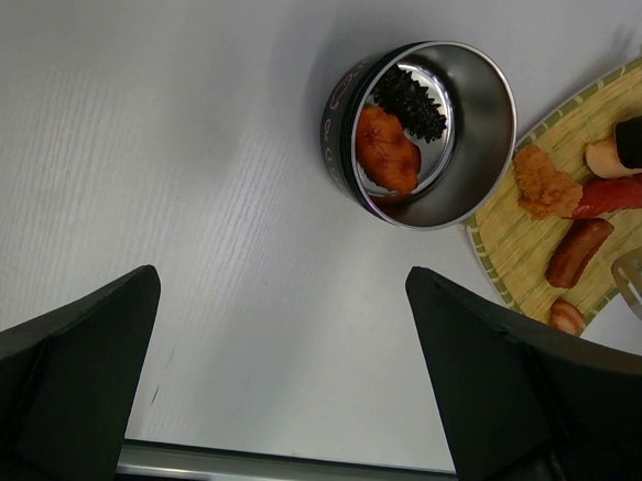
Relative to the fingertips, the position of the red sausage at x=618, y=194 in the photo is higher.
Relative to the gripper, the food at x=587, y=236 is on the right.
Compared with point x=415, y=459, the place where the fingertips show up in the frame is higher.
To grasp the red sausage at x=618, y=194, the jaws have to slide right.
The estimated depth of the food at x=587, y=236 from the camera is 38 centimetres.
